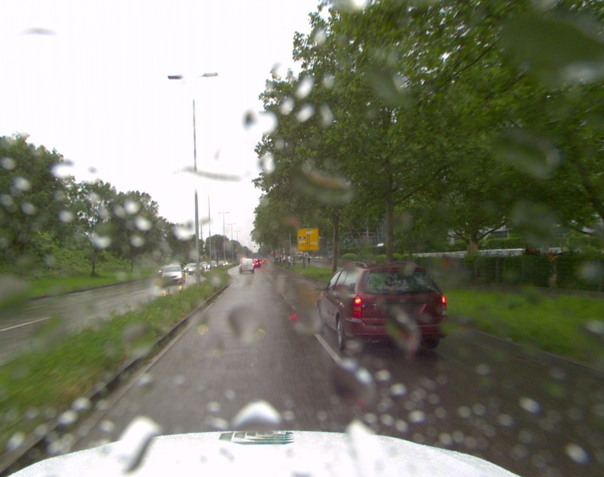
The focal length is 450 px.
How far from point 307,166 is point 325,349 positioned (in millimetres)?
12640

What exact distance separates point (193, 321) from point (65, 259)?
48.2 metres

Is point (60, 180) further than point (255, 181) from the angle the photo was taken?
No

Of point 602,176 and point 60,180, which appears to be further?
point 60,180

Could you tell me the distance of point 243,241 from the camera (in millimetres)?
55095

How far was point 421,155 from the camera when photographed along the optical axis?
18.6 meters

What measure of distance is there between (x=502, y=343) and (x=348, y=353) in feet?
9.46

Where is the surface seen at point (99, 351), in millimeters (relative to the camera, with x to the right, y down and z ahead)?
(-2604, 1426, 5439)

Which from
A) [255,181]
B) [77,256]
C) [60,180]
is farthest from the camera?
[77,256]

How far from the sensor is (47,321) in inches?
469

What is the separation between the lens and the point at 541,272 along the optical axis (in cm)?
2367

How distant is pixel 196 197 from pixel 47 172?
15.8m

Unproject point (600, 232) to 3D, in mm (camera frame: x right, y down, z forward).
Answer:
(13813, -224, 23095)

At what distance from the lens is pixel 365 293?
22.2ft

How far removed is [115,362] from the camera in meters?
5.73

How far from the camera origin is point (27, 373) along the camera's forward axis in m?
4.25

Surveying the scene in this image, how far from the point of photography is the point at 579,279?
20.4m

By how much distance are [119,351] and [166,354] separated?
1.13 metres

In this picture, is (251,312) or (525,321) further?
(251,312)

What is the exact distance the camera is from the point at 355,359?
6.68 m

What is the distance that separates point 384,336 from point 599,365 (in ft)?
8.49

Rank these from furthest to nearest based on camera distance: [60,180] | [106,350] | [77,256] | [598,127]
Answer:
[77,256] > [60,180] > [598,127] > [106,350]

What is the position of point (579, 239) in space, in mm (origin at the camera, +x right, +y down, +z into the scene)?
(31469, 293, 56352)
